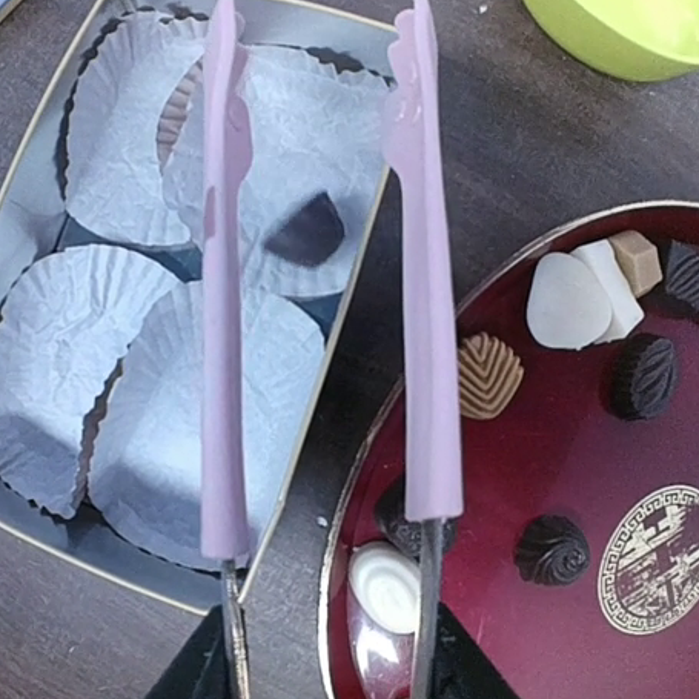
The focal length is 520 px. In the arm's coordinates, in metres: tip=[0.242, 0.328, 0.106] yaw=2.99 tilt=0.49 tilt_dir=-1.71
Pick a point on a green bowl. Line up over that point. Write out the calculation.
Green bowl: at (584, 13)
Going straight down, the gripper lands at: (330, 536)
Error right in the image ≈ 0.096 m
Error up in the image ≈ 0.178 m
Image right, in the arm's axes = (cos(yaw), sin(yaw)) = (cos(2.99), sin(2.99)) = (-0.989, 0.151)
Image up, in the arm's axes = (-sin(yaw), cos(yaw)) = (-0.151, -0.989)
Move = error right · image right + error up · image up = 0.096 · (-0.989, 0.151) + 0.178 · (-0.151, -0.989) = (-0.122, -0.162) m
Target = tip + move = (0.242, 0.328) + (-0.122, -0.162) = (0.120, 0.166) m
Distance to move = √((-0.122)² + (-0.162)²) = 0.203 m
Lined up before the move (within 0.02 m)? 0.203 ≥ 0.02, so no
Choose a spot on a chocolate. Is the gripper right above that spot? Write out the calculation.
Chocolate: at (645, 371)
Going straight down, the gripper lands at: (330, 536)
Error right in the image ≈ 0.120 m
Error up in the image ≈ 0.050 m
Image right, in the arm's axes = (cos(yaw), sin(yaw)) = (cos(2.99), sin(2.99)) = (-0.989, 0.151)
Image up, in the arm's axes = (-sin(yaw), cos(yaw)) = (-0.151, -0.989)
Move = error right · image right + error up · image up = 0.120 · (-0.989, 0.151) + 0.050 · (-0.151, -0.989) = (-0.126, -0.031) m
Target = tip + move = (0.242, 0.328) + (-0.126, -0.031) = (0.116, 0.297) m
Distance to move = √((-0.126)² + (-0.031)²) = 0.130 m
Lined up (within 0.02 m)? 0.130 ≥ 0.02, so no
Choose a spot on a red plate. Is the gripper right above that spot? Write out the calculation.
Red plate: at (698, 639)
Going straight down, the gripper lands at: (330, 536)
Error right in the image ≈ 0.179 m
Error up in the image ≈ -0.084 m
Image right, in the arm's axes = (cos(yaw), sin(yaw)) = (cos(2.99), sin(2.99)) = (-0.989, 0.151)
Image up, in the arm's axes = (-sin(yaw), cos(yaw)) = (-0.151, -0.989)
Move = error right · image right + error up · image up = 0.179 · (-0.989, 0.151) + (-0.084) · (-0.151, -0.989) = (-0.164, 0.110) m
Target = tip + move = (0.242, 0.328) + (-0.164, 0.110) = (0.078, 0.438) m
Distance to move = √((-0.164)² + 0.110²) = 0.197 m
Lined up (within 0.02 m)? 0.197 ≥ 0.02, so no
